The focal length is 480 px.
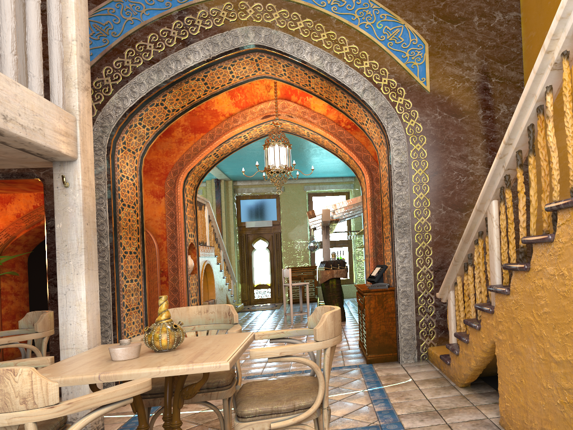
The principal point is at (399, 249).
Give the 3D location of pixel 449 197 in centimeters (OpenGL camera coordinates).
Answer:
(67, 74, -679)

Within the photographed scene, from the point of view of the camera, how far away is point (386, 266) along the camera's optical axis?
279 inches

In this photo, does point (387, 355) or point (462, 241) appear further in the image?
point (387, 355)

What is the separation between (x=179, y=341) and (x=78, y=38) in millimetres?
3039

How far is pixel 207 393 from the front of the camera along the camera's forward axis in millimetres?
3454

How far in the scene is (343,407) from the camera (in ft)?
15.7

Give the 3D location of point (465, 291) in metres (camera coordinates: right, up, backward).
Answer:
(0.69, -0.45, -5.04)

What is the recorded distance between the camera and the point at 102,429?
4.23m

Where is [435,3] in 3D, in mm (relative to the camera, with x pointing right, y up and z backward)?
(428, 3503, -6803)

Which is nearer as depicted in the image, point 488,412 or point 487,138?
point 488,412

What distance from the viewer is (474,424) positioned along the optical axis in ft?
13.4

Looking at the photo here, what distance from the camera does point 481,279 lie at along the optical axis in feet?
14.9

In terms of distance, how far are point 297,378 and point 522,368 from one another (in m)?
1.63

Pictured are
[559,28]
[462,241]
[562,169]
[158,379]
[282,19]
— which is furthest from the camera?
[282,19]

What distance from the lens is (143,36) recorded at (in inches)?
242

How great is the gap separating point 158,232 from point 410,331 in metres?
5.63

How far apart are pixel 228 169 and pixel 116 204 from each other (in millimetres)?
8855

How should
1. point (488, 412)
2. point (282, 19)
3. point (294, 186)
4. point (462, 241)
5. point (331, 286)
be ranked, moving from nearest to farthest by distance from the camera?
point (488, 412) → point (462, 241) → point (282, 19) → point (331, 286) → point (294, 186)

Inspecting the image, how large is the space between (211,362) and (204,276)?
32.2ft

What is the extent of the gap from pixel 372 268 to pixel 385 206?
269 cm

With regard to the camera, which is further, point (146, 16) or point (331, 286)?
point (331, 286)

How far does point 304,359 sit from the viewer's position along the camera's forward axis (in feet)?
9.28

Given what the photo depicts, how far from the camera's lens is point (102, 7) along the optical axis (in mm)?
6045
